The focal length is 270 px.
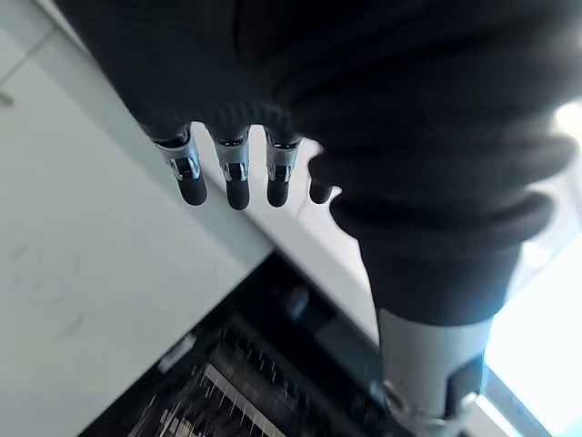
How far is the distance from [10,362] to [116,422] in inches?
6.57

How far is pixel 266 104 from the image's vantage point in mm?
79

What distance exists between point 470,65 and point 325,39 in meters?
0.024

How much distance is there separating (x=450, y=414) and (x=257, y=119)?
10.1 cm

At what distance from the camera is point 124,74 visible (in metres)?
0.077

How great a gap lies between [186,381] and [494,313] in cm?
42.5

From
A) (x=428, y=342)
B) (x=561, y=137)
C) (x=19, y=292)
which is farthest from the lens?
(x=19, y=292)

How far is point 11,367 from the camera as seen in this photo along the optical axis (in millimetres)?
372

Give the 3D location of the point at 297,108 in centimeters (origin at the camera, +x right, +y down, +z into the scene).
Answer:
(0.0, -2.7, 6.2)

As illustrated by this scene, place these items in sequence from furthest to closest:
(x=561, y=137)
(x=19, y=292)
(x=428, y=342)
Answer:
1. (x=19, y=292)
2. (x=428, y=342)
3. (x=561, y=137)

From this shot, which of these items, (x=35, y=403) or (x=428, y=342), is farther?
(x=35, y=403)

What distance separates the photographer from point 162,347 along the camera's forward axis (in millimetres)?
376

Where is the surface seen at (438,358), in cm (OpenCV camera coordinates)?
(4.0, 3.7, 7.8)

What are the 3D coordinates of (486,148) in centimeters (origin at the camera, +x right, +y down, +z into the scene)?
(3.3, -1.4, 4.8)

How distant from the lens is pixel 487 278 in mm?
62

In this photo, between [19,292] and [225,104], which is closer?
[225,104]

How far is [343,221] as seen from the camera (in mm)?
71

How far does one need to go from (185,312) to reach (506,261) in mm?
379

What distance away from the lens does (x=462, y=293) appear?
0.065 metres

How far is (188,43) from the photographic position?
0.208 ft

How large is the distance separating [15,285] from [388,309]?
488 mm

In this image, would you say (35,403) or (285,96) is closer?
(285,96)

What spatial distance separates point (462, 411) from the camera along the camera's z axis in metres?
0.070
